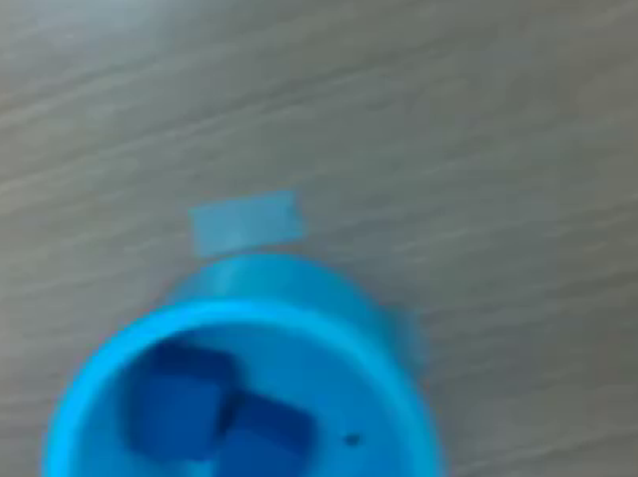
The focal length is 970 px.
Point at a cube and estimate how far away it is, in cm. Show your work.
Pixel: (263, 457)
Edge pixels: (222, 444), (306, 469)
Size in the image = √((306 - 222)² + (469 - 444)²) = 88 px
True size ≈ 2.6 cm
Depth = focal length × true size / size in the image = 970 × 2.6 / 88 = 28.7 cm
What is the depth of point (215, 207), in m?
0.30
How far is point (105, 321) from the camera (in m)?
0.32
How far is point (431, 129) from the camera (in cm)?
29.2
